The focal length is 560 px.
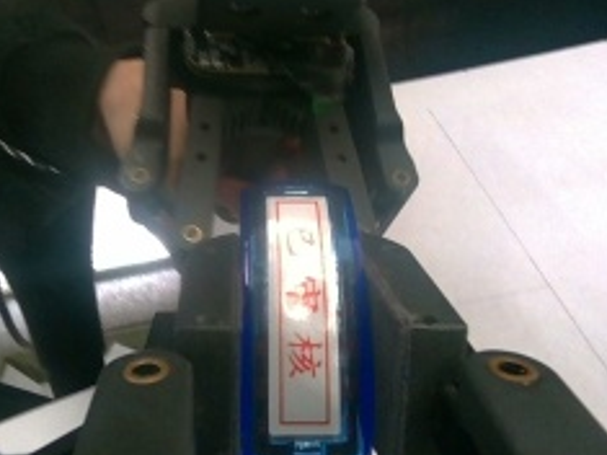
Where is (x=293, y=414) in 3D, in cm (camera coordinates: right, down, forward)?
(-0.2, 2.9, 8.5)

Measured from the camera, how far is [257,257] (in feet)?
0.307

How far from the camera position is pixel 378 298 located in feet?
0.283

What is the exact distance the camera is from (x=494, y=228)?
36.5 cm

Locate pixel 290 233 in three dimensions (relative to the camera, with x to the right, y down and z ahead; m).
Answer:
(-0.002, 0.001, 0.095)

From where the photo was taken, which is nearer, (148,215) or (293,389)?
(293,389)

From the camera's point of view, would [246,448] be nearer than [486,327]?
Yes

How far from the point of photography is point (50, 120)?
0.857 ft

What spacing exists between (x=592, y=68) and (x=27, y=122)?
0.437 metres

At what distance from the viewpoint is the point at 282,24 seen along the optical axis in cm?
15.8

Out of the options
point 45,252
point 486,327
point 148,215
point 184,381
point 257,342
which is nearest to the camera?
point 184,381

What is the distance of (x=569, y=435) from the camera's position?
61 mm

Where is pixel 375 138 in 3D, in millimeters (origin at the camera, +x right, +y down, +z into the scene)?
(20, -26, 167)

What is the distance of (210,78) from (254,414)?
0.365 feet

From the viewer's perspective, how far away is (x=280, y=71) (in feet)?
0.542

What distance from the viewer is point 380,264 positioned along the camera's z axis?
0.307ft

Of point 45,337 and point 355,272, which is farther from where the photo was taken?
point 45,337

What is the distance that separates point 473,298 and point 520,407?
27.0 centimetres

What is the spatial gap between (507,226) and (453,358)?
0.307 metres

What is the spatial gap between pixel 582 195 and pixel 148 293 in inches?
42.39

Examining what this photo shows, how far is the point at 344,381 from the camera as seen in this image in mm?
88

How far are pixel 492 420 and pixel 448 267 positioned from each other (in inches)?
11.33

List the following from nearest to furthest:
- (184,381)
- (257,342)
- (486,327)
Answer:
1. (184,381)
2. (257,342)
3. (486,327)
